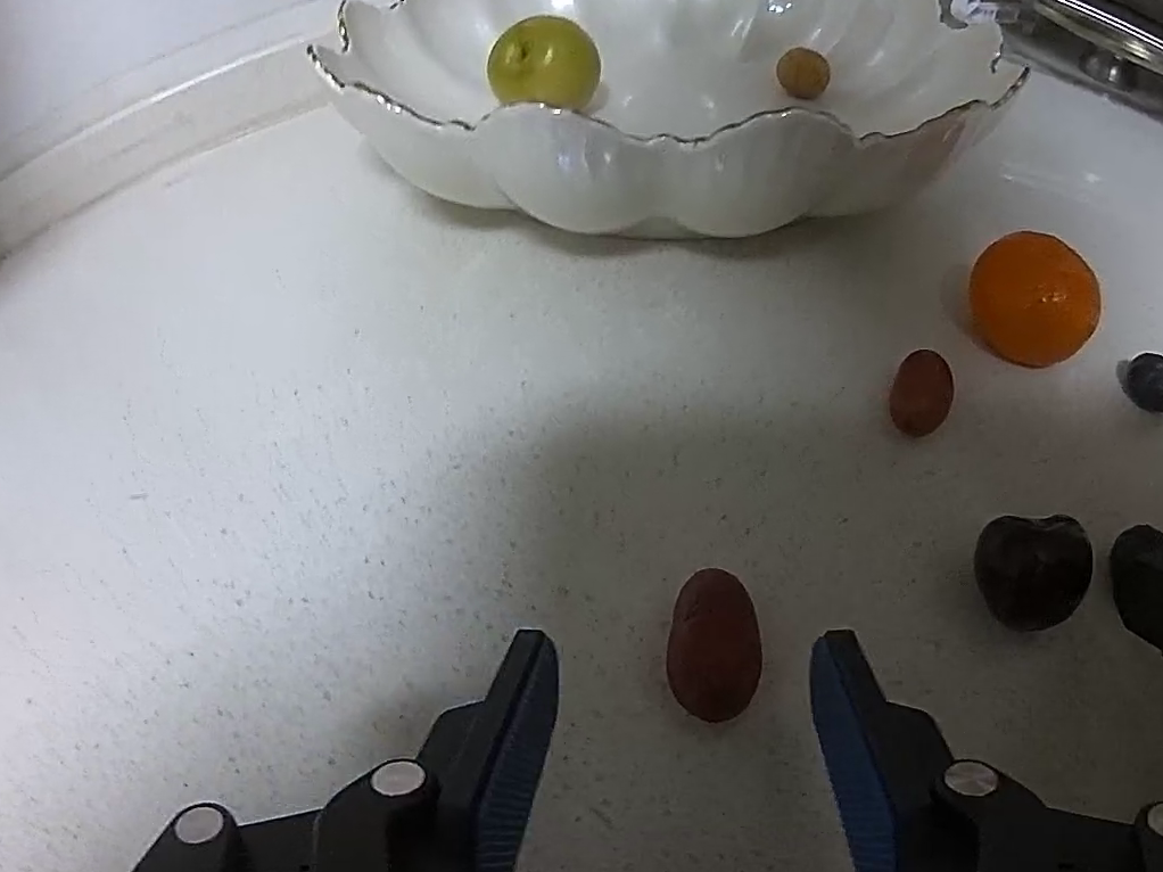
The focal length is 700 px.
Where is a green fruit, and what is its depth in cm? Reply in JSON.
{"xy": [549, 62], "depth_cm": 24.7}
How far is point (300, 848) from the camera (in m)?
0.065
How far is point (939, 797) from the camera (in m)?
0.072
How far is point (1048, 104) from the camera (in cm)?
37.1
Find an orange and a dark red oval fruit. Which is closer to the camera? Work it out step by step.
Orange: pixel (1034, 293), depth ≈ 19.1 cm
Dark red oval fruit: pixel (712, 648), depth ≈ 13.5 cm
Depths: 13.5 < 19.1
Closer: dark red oval fruit
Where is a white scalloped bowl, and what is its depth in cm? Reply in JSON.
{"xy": [700, 41], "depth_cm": 33.2}
